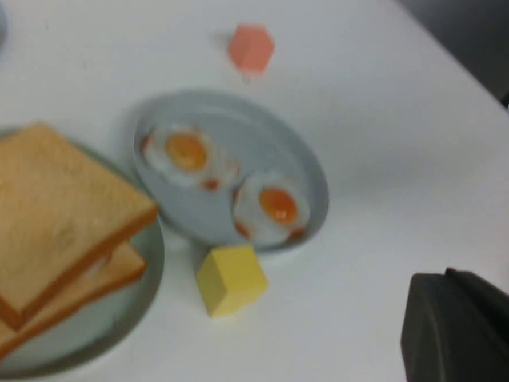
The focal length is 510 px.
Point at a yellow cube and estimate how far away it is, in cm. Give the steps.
Pixel: (230, 275)
Edge pixels: (199, 291), (260, 265)
Size in the image = √((260 - 199)² + (291 - 265)²) = 66 px
Real size ≈ 4.7 cm
Distance from the camera = focal length × real size / size in the image = 510 × 4.7 / 66 = 36.3 cm
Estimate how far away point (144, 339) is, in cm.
33.7
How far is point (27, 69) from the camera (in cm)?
45.9
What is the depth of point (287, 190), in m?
0.481
